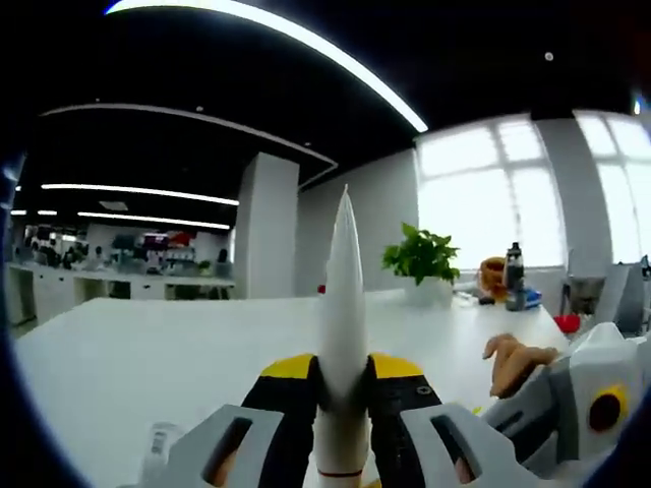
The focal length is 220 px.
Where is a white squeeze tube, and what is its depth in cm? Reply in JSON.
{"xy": [340, 426], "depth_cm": 8.0}
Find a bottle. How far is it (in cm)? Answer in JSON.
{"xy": [514, 266], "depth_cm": 56.6}
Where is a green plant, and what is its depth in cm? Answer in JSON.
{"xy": [423, 254], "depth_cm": 87.8}
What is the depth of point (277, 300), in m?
1.004
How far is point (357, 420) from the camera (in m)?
0.082
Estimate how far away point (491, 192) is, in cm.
177.7
